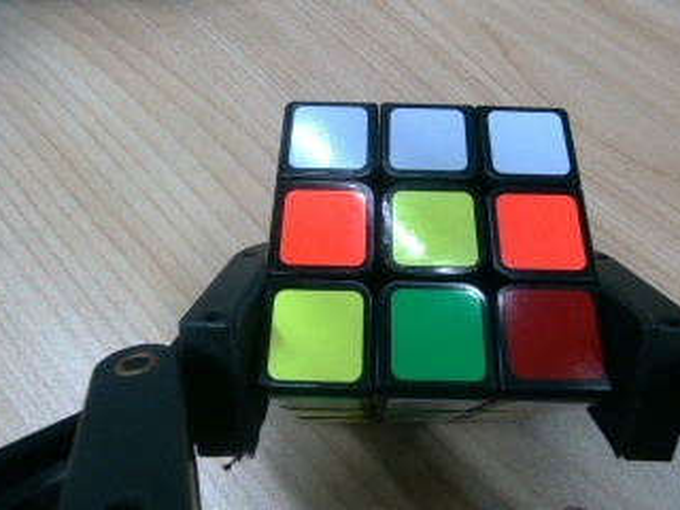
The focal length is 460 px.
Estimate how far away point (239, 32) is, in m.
0.176
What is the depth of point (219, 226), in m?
0.142
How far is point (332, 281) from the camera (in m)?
0.075
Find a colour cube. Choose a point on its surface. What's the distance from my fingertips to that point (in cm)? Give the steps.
Where the fingertips would meet: pixel (407, 281), depth ≈ 11.2 cm
Colour cube: pixel (432, 245), depth ≈ 7.6 cm
Ahead = object depth - fingertip depth = 7.6 - 11.2 = -3.6 cm
Right of the fingertips ≈ 0.1 cm
Down from the fingertips ≈ -0.8 cm
Total distance = sqrt(ahead^2 + right^2 + down^2) = sqrt((-3.6)^2 + 0.1^2 + (-0.8)^2) = 3.7 cm
